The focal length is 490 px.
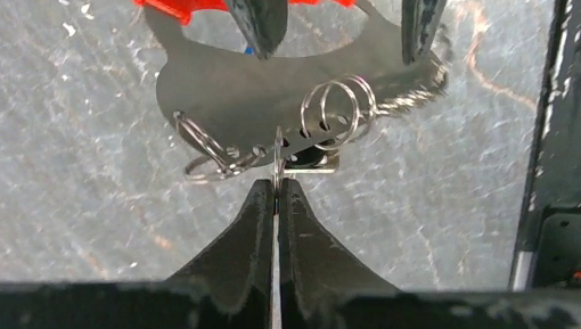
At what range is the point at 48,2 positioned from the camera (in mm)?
364

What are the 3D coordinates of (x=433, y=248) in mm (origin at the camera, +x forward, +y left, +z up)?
(452, -128, -75)

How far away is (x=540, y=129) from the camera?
1.203ft

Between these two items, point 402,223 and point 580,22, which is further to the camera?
point 402,223

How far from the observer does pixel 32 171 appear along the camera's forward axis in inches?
18.79

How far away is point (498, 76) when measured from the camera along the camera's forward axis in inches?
13.56

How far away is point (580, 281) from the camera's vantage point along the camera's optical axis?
1.409 ft

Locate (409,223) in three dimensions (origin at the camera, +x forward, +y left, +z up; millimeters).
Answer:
(439, -104, -51)

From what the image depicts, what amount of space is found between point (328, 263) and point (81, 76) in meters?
0.375

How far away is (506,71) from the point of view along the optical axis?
0.340 m

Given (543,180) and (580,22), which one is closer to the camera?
(580,22)

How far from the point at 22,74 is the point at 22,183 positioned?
13.3cm

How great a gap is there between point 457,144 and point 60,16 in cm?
32.3

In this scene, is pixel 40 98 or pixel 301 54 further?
pixel 40 98

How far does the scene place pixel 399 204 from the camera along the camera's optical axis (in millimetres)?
428

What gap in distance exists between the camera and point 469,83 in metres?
0.351

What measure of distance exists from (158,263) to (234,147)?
42.9 cm
